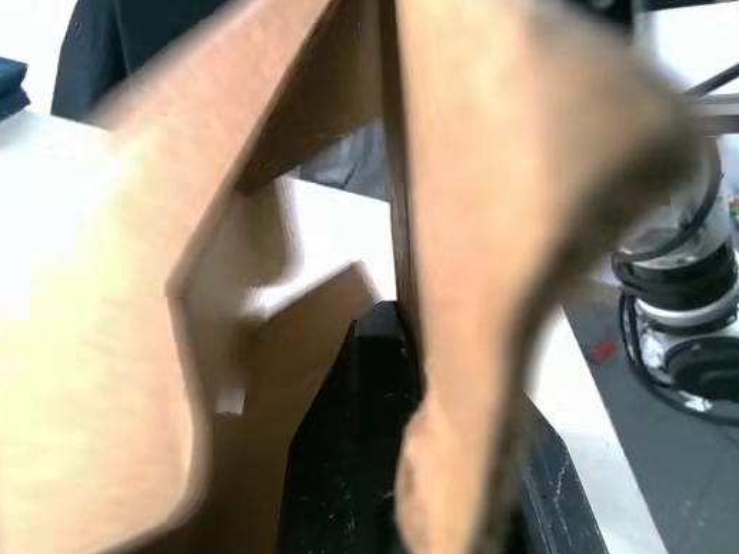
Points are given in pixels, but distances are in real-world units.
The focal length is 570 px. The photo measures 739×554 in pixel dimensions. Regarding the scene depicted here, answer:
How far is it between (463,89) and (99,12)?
35.30 inches

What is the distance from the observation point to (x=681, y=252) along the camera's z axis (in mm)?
289

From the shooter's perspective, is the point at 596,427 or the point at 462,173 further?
the point at 596,427

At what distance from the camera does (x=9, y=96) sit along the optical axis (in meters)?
0.58

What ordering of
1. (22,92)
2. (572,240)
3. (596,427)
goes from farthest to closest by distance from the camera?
(22,92) → (596,427) → (572,240)

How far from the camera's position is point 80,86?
799mm

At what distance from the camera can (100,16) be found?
78.2 cm

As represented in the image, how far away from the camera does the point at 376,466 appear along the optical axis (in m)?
0.06

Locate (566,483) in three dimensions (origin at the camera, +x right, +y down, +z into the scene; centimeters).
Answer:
(2.2, 2.3, 6.5)

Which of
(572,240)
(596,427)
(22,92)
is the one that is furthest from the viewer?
(22,92)

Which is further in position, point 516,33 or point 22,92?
point 22,92

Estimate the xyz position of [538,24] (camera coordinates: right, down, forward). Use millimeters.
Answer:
(17, -25, 57)

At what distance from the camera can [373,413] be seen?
67 mm

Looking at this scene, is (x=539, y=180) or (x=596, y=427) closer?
(x=539, y=180)

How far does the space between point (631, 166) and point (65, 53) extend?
0.93 meters

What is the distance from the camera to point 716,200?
10.58 inches

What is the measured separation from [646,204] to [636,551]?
332 mm

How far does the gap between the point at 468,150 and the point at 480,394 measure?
25 mm

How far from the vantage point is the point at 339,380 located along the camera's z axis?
0.07 m

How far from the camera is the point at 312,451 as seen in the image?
0.211ft

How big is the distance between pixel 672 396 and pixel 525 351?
0.36m

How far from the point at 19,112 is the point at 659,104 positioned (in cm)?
70.6

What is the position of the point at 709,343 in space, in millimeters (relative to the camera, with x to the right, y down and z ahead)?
(193, 38, 324)
